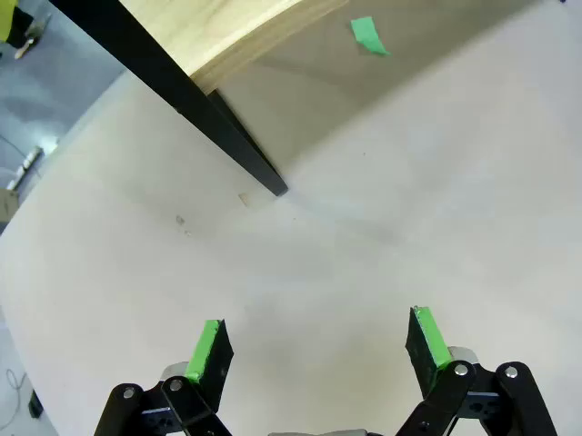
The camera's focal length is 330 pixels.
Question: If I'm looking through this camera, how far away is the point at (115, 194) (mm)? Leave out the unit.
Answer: 284

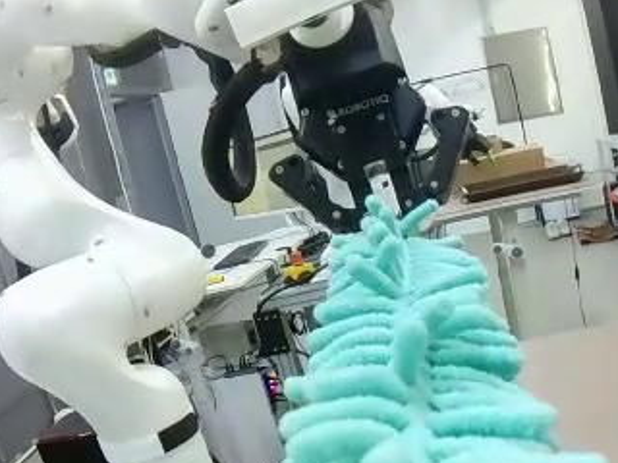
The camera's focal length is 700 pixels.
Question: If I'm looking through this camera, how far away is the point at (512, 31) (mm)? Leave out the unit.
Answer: 5744

